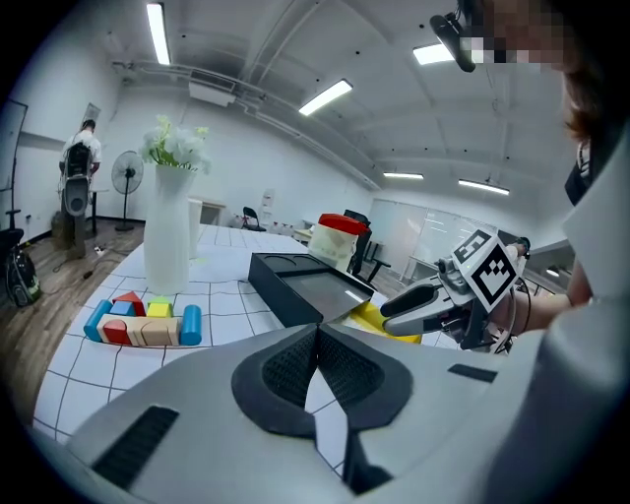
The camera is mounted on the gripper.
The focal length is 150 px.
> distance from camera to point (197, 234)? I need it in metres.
0.377 metres
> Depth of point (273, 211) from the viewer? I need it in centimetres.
360.6 centimetres
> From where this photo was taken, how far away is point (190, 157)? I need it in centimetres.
16.5 centimetres
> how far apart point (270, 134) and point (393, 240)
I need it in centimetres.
480.8 centimetres
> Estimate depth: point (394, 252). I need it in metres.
4.637 metres
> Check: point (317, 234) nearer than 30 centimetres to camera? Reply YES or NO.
NO
